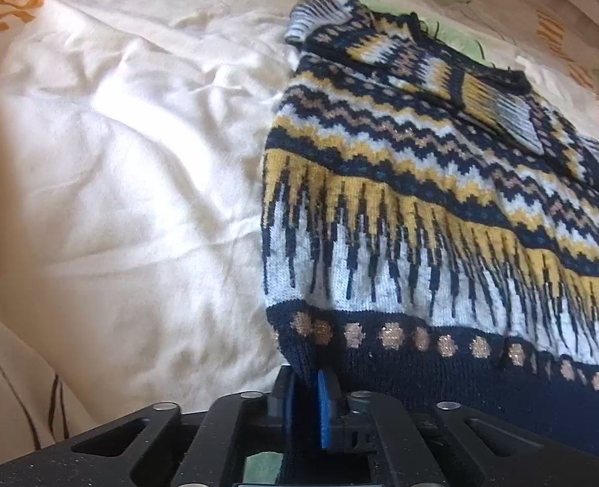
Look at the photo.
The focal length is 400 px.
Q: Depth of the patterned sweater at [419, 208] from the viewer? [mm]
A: 219mm.
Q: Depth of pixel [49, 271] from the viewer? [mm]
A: 140mm.
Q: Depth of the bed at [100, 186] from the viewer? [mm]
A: 169mm.
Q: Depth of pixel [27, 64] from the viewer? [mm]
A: 214mm.
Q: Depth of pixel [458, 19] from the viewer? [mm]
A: 617mm.
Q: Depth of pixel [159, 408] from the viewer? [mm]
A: 88mm.
